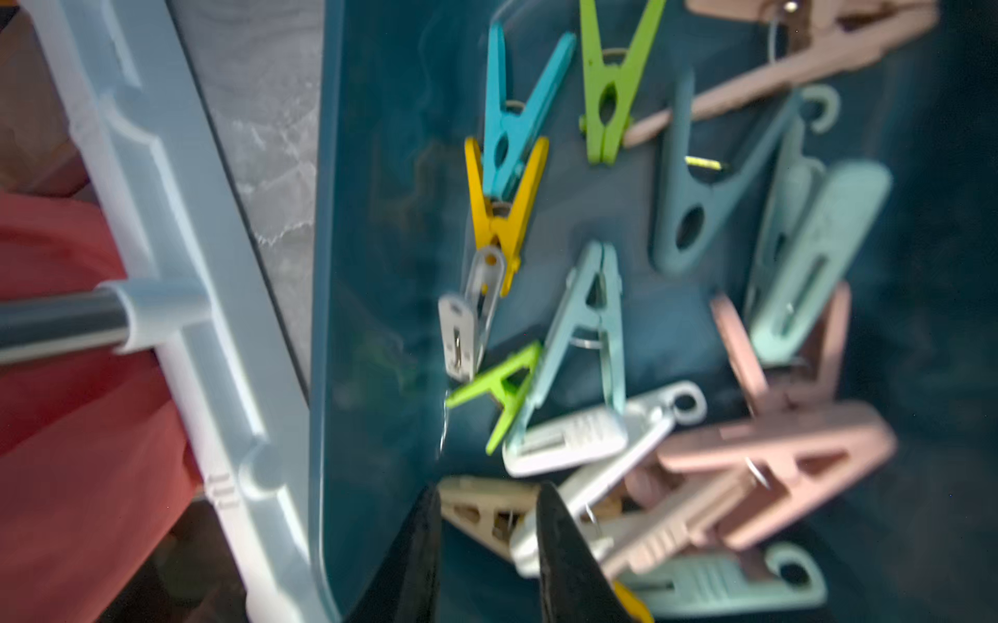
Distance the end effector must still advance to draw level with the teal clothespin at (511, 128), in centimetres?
7.4
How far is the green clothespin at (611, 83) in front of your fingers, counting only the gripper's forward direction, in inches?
2.7
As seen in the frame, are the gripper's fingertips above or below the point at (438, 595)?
Above
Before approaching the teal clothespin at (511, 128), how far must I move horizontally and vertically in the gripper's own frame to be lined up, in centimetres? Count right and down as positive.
(+0.7, -8.5)
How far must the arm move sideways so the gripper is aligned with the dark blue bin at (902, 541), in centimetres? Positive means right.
+10.3
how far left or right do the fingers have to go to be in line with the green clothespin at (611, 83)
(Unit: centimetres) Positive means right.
+3.9
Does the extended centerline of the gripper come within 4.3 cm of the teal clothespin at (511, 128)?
No
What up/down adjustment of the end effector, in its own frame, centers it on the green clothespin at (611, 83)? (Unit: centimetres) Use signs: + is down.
-9.7
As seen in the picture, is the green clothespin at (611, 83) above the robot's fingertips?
Yes
